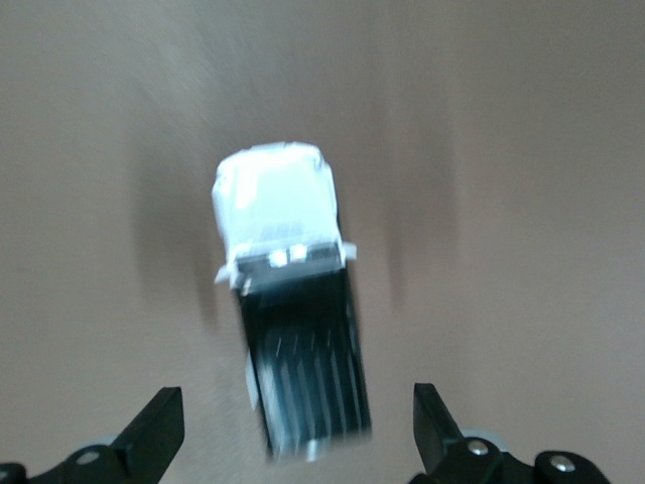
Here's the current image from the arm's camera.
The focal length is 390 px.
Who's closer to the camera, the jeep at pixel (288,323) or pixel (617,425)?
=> the jeep at pixel (288,323)
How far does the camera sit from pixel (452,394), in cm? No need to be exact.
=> approx. 21 centimetres
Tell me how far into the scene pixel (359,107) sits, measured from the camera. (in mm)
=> approx. 193 millimetres
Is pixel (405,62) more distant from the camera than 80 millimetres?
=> yes
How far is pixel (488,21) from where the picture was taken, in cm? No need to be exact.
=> approx. 20 centimetres
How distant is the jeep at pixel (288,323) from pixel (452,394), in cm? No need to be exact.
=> approx. 12 centimetres
